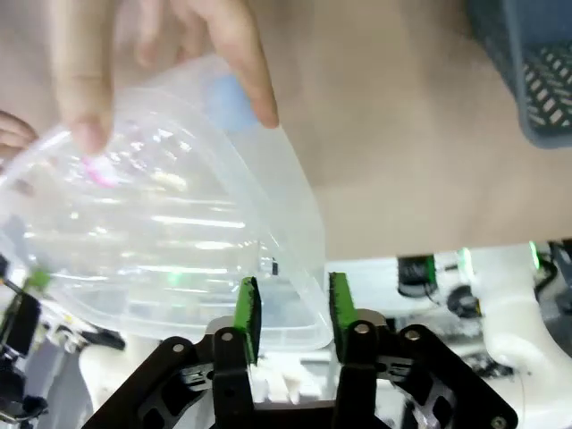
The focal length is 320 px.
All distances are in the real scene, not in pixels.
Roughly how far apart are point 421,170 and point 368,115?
3.39 inches

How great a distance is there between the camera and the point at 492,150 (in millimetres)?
284

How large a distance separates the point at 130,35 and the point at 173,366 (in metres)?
0.308

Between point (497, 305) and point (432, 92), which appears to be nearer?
point (432, 92)

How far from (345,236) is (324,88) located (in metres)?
0.205

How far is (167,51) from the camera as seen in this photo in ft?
0.877

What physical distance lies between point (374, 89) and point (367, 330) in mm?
232

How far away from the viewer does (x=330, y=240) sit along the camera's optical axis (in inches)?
17.04

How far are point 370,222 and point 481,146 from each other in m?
0.165

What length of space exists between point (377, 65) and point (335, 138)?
8.7 centimetres

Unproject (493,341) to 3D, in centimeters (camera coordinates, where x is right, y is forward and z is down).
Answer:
(32.2, 41.8, 19.2)

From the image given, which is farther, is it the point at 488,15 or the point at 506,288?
the point at 506,288

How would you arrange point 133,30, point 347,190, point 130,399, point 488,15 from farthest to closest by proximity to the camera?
1. point 347,190
2. point 133,30
3. point 488,15
4. point 130,399

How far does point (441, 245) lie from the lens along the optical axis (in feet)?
1.315

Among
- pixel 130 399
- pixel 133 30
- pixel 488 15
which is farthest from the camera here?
pixel 133 30

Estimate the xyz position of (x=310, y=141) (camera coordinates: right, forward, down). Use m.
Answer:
(0.021, 0.324, -0.081)

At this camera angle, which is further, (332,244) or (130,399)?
(332,244)

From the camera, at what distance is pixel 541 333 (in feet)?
1.201

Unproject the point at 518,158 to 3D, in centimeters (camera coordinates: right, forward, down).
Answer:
(24.3, 28.1, -6.6)

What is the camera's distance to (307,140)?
0.324 m

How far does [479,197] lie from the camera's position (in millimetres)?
331

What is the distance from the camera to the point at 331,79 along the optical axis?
27.0 centimetres

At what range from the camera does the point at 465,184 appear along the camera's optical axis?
1.056ft
